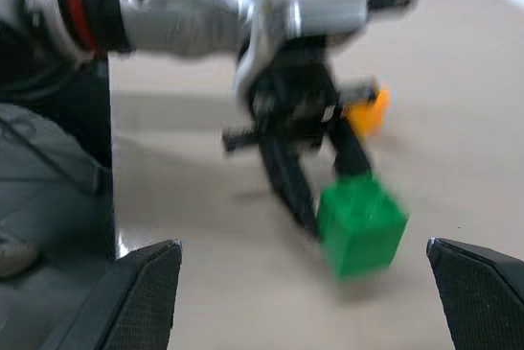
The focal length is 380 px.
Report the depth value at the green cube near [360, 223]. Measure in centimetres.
19.3 centimetres
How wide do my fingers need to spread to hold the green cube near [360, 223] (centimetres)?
4.8 centimetres
